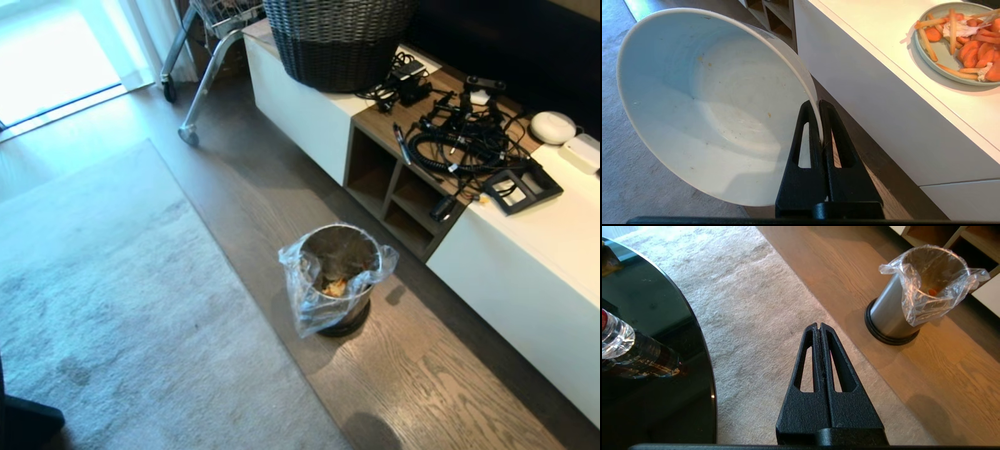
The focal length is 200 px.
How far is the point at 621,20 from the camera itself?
1.06 m

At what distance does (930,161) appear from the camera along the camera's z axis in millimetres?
456

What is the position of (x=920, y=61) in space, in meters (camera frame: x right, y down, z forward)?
(0.238, -0.100, 0.395)

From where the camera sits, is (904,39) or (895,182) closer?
(904,39)

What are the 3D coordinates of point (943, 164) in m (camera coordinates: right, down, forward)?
(0.306, 0.112, 0.425)

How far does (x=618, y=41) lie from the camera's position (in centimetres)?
100.9

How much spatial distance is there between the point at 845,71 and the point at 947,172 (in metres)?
0.33

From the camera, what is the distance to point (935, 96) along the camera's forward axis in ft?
1.20

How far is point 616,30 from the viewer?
1038 millimetres

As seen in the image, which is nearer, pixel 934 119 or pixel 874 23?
pixel 934 119

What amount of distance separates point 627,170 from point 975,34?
110.4 cm

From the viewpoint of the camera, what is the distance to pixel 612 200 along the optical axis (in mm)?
699

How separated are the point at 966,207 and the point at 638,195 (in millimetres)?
987

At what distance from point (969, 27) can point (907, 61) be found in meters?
0.14

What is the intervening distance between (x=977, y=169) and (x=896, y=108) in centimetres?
17.7

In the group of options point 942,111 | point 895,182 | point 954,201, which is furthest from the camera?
point 895,182

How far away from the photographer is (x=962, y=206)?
45.9 cm

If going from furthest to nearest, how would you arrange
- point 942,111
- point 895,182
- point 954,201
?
point 895,182
point 954,201
point 942,111

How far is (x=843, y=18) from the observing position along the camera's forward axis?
447mm

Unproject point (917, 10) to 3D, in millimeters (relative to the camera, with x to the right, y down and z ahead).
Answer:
(264, -231, 448)

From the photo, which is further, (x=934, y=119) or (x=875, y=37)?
(x=875, y=37)

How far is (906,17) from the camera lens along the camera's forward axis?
0.44 m

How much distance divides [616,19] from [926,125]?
150.4cm
